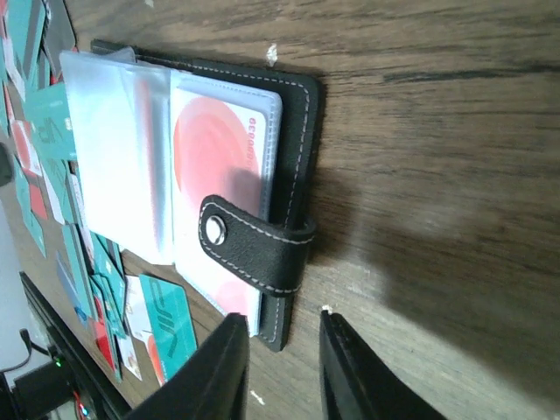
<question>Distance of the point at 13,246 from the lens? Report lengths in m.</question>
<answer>Measured from the camera, the point at 13,246 is 0.660 m away.</answer>
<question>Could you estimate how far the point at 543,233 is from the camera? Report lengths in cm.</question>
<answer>In this image, the depth of the point at 543,233 is roughly 7.0 cm.</answer>
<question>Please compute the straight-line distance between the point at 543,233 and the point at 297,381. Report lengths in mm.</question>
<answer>distance from the point at 543,233 to the point at 297,381 is roughly 107 mm</answer>
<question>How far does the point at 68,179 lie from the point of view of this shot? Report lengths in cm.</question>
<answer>The z-distance from the camera to the point at 68,179 is 28.2 cm.</answer>
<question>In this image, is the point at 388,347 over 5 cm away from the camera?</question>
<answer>Yes.</answer>
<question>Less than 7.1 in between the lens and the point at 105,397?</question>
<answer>No.</answer>
